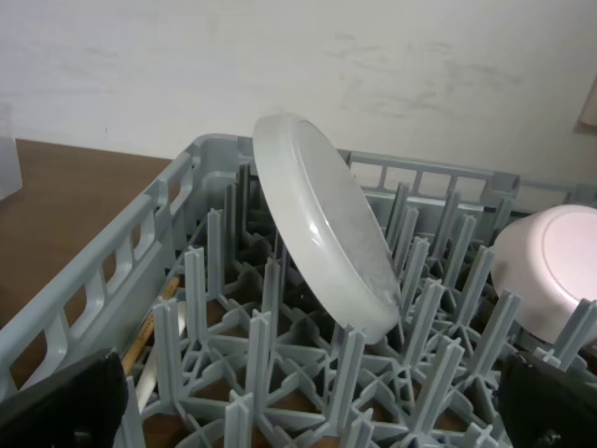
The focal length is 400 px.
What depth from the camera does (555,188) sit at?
0.440 m

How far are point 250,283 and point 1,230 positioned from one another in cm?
27.9

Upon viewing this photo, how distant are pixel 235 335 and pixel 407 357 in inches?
5.12

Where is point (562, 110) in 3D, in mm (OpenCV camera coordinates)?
(376, -162, 555)

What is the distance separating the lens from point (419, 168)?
44.9 centimetres

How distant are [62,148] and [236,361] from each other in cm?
51.6

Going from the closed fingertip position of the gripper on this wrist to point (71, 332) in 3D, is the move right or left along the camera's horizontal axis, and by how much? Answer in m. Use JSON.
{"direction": "left", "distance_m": 0.131}

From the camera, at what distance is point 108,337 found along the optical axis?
261mm

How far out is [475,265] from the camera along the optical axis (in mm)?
320

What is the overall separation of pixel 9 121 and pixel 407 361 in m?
0.491

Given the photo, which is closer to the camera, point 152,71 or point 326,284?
point 326,284

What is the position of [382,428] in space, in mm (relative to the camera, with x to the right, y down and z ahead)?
(53, 128, 250)

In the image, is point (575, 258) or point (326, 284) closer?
point (326, 284)

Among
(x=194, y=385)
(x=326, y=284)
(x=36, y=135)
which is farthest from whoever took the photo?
(x=36, y=135)

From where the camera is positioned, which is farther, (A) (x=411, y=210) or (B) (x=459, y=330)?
(A) (x=411, y=210)

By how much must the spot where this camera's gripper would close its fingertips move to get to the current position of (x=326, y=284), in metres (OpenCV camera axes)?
(0.012, -0.002, 0.125)

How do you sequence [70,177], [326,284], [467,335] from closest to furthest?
1. [326,284]
2. [467,335]
3. [70,177]

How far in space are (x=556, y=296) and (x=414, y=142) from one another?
1.158ft

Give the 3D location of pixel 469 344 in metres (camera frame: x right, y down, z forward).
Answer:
(0.140, 0.098, 0.324)

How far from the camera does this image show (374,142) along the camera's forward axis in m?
0.598

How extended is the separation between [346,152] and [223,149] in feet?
0.450

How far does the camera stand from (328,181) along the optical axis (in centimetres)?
27.8

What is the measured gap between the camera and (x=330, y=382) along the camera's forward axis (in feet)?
0.916

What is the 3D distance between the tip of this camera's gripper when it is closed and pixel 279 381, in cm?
19.9

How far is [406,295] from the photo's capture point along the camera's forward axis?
33.4cm

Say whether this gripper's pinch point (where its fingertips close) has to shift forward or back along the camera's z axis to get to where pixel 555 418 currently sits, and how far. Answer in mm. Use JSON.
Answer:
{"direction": "back", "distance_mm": 21}

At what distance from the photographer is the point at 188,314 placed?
29.0 centimetres
